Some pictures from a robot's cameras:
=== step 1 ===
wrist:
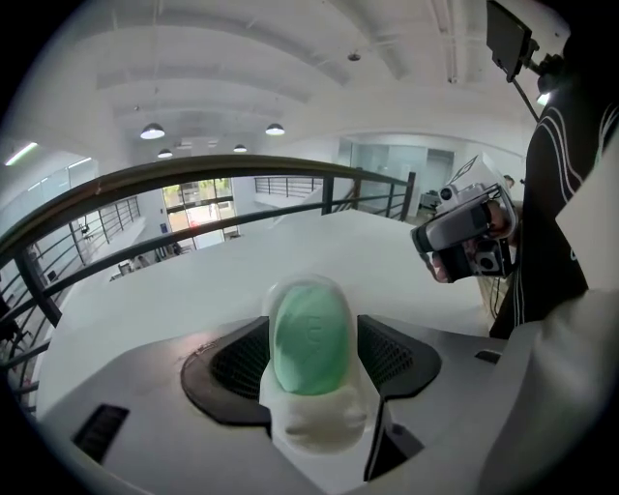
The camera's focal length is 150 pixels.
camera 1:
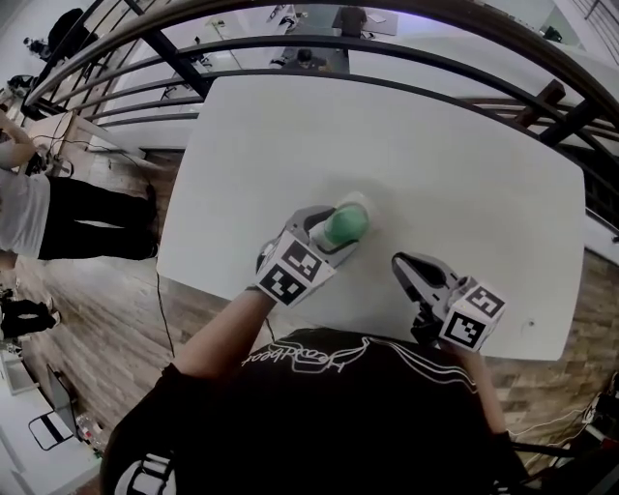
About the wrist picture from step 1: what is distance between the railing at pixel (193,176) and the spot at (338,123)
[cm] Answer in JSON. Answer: {"result_cm": 570}
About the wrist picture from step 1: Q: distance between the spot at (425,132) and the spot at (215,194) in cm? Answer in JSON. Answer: {"result_cm": 958}
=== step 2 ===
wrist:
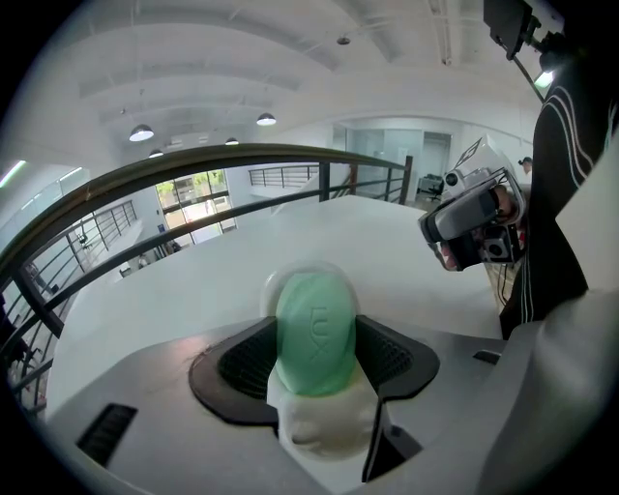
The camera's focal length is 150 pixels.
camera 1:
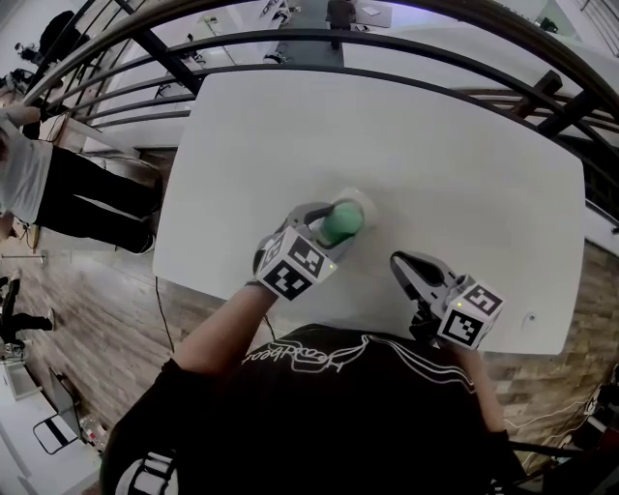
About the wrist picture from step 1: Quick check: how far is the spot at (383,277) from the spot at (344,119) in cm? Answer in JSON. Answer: {"result_cm": 581}
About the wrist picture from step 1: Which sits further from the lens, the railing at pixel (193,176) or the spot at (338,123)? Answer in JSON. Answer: {"result": "spot at (338,123)"}
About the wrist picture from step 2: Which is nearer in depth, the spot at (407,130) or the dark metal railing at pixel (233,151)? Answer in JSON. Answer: {"result": "dark metal railing at pixel (233,151)"}
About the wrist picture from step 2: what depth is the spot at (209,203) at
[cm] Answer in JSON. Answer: {"result_cm": 688}
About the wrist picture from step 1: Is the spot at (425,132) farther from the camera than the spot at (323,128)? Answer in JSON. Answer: {"result": false}
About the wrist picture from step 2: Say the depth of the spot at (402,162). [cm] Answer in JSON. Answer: {"result_cm": 506}
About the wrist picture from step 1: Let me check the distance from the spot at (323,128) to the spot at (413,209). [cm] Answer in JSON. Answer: {"result_cm": 496}
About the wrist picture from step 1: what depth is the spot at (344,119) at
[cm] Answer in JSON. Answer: {"result_cm": 398}
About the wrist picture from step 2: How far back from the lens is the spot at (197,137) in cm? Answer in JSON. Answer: {"result_cm": 451}
